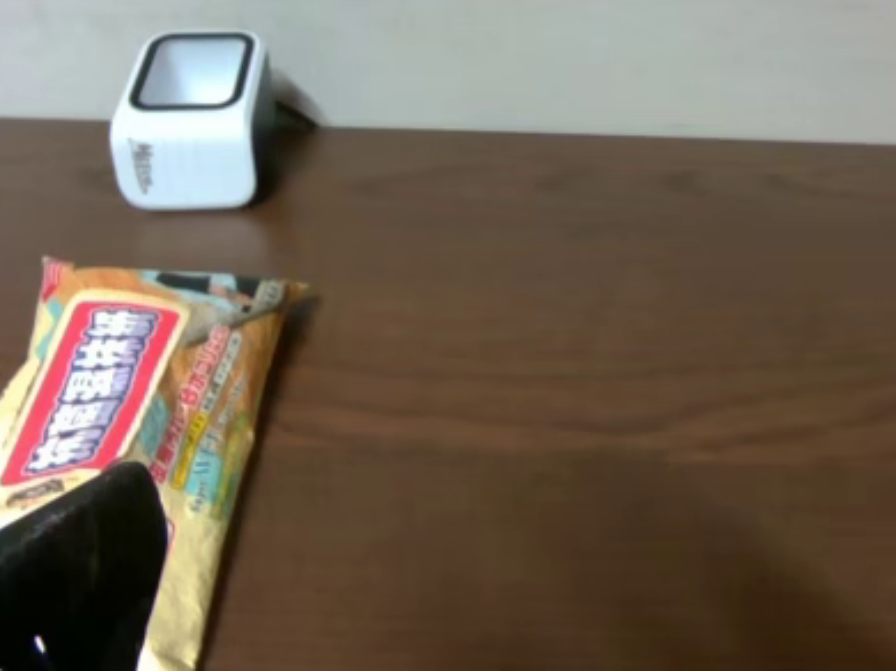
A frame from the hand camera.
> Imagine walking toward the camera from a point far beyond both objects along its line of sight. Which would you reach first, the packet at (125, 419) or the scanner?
the scanner
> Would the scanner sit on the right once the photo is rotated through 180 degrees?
yes
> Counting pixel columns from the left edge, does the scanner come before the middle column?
yes
